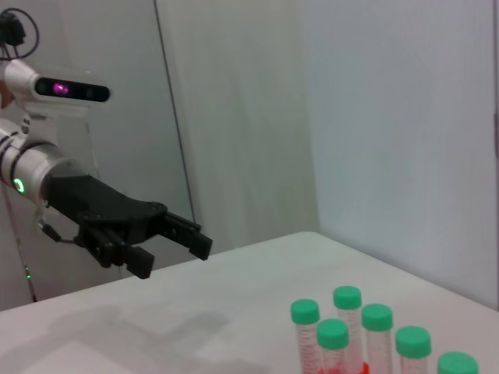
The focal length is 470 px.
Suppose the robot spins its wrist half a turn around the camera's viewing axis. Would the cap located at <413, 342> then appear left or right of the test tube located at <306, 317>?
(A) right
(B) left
B
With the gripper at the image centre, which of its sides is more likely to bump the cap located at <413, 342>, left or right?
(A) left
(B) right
B
